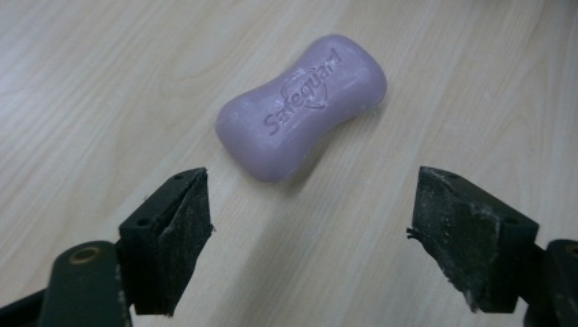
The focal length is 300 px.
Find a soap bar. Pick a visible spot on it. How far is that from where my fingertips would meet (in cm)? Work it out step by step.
Where the fingertips would meet: pixel (315, 180), depth ≈ 11.2 cm
Soap bar: pixel (273, 121), depth ≈ 13.8 cm
Forward = object depth − fingertip depth = 13.8 − 11.2 = 2.6 cm
Right of the fingertips ≈ -1.7 cm
Down from the fingertips ≈ -2.6 cm
Straight-line distance = √(forward² + right² + down²) = √(2.6² + (-1.7)² + (-2.6)²) = 4.1 cm
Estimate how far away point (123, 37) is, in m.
0.195
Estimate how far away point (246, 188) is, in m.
0.162
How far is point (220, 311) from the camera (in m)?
0.142
